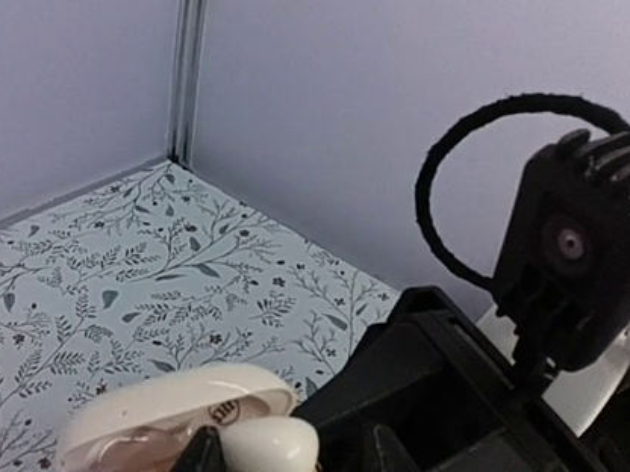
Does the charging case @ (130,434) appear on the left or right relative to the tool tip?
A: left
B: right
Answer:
A
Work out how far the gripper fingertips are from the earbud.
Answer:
8 millimetres
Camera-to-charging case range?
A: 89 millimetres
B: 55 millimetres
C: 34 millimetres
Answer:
A
